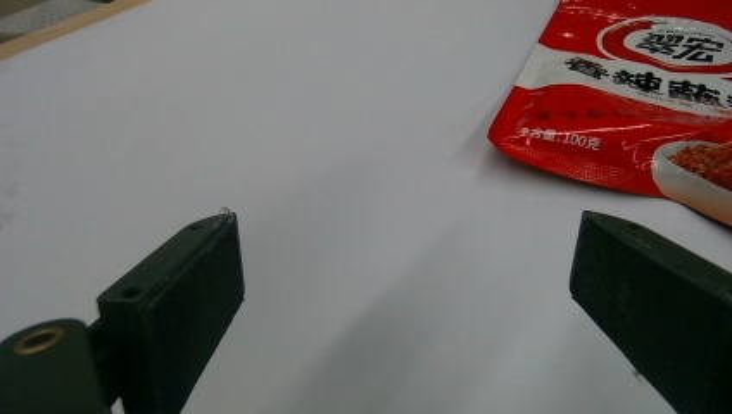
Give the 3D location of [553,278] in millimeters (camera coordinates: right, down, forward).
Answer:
(79, 30, 157)

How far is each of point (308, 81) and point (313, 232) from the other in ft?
0.394

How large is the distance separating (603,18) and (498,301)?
0.237 meters

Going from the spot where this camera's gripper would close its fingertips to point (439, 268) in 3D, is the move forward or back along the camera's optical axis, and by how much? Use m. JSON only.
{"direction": "forward", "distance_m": 0.050}

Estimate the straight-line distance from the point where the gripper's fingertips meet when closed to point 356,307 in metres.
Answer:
0.056

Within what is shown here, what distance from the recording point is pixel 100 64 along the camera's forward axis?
283 millimetres

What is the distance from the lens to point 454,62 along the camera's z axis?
9.93 inches

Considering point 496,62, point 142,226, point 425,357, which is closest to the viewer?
point 425,357

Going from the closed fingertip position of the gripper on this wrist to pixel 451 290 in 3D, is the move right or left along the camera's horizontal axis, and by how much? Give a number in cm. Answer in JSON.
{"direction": "right", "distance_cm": 2.6}

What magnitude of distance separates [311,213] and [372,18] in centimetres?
18.9

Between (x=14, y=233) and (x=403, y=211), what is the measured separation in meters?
0.200

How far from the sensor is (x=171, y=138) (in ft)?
0.745

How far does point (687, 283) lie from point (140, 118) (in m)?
0.278

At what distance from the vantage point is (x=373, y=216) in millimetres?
182

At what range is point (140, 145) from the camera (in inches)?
8.88

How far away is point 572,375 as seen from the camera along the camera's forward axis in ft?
0.441

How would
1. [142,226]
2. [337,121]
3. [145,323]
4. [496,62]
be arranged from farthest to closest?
[496,62]
[337,121]
[142,226]
[145,323]

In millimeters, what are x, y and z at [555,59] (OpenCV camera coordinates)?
(123, -96, 243)

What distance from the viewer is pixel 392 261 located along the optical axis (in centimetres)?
16.7

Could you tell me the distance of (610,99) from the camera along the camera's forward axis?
7.55 inches

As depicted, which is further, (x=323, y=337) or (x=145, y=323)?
(x=323, y=337)

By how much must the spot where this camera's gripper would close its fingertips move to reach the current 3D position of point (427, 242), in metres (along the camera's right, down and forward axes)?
(0.018, 0.009, 0.058)

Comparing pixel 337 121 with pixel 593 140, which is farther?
pixel 337 121

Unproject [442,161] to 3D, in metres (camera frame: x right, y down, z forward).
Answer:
(0.041, -0.024, 0.200)

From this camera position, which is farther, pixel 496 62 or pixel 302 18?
pixel 302 18

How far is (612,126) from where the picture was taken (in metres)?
0.173

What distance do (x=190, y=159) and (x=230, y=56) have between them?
0.343ft
